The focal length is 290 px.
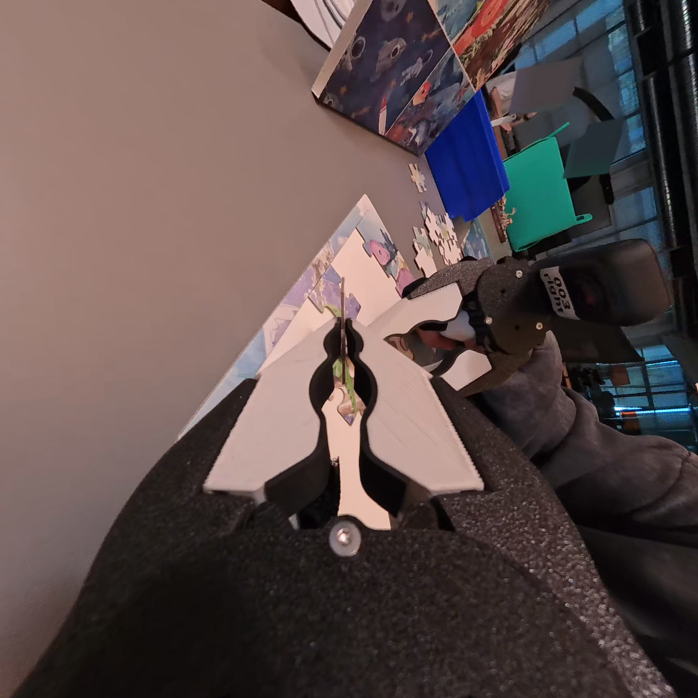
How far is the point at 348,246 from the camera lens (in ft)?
0.888

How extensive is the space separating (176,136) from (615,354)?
1472 millimetres

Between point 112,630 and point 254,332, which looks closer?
point 112,630

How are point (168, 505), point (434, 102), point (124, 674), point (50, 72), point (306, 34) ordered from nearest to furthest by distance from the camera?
point (124, 674), point (168, 505), point (50, 72), point (306, 34), point (434, 102)

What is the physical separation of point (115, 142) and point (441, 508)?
19.4cm

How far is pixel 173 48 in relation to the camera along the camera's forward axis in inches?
6.68

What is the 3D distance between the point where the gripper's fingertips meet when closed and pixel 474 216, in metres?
0.524

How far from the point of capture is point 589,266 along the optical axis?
0.523ft

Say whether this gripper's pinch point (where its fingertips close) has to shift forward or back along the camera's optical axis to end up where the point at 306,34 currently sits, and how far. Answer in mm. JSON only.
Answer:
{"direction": "forward", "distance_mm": 145}

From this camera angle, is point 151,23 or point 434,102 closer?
point 151,23

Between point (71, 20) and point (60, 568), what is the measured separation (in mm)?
223

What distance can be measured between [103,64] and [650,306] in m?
0.289

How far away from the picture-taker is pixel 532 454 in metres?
0.418

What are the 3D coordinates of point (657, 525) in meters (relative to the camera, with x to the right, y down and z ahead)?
(0.363, 0.207, 0.344)

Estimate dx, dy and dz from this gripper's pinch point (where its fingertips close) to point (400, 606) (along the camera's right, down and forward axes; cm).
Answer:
(0.8, 5.3, -10.9)

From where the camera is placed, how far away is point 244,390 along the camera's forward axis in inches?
3.52

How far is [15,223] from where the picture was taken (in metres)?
0.103

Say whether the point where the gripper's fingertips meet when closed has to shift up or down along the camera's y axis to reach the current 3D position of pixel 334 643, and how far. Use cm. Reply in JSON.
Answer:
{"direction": "down", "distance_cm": 5.5}

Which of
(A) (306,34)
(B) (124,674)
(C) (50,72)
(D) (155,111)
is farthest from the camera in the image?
(A) (306,34)

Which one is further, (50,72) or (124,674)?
(50,72)

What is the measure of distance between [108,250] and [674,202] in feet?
23.303

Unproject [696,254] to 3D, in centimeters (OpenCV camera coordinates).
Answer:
(519.3, -141.4, 437.3)

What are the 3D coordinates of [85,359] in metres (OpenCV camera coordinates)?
(-0.099, 0.004, 0.110)

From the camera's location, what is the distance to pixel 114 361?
0.117 m

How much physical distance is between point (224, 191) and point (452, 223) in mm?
536

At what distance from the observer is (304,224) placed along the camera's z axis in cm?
22.8

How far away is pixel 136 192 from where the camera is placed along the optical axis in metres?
0.137
